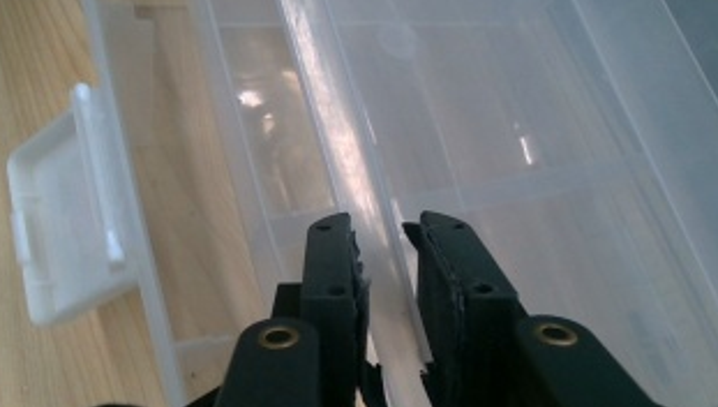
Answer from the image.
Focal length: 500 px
Guess how far the latch at 68,230 is from the lens. Answer in cm. Number only.
17.5

Work out how far pixel 268,405 is from the camera's viewpoint. Answer in cm. Number only.
5.7

Need depth of pixel 72,237 from the camera. Answer in cm. Number only.
17.2

